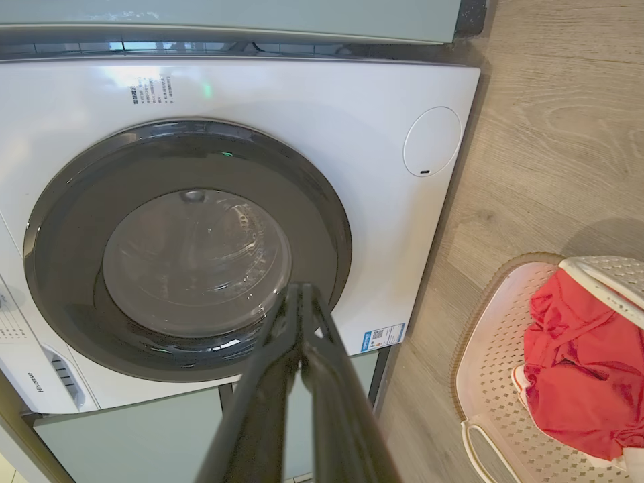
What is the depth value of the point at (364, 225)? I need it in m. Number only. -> 0.612
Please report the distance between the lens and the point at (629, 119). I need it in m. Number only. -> 0.393
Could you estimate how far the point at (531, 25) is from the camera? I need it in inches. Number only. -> 19.3
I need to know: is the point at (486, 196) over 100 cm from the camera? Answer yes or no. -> no
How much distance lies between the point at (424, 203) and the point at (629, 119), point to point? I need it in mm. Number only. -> 304
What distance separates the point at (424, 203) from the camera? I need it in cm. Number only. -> 63.9
